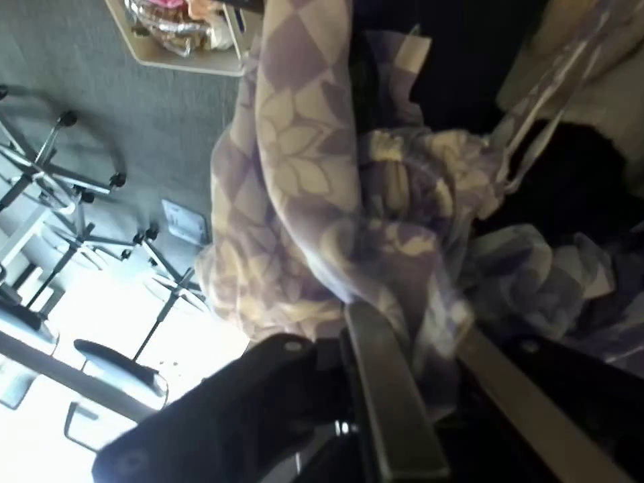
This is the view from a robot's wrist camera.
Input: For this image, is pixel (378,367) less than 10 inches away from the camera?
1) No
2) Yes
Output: 2
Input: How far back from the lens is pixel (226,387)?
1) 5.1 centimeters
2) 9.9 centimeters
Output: 2
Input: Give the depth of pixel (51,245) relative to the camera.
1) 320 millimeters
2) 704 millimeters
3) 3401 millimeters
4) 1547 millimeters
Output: 3
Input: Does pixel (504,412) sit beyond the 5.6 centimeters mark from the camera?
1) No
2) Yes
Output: 2
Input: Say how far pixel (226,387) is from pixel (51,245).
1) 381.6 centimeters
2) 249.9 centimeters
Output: 1
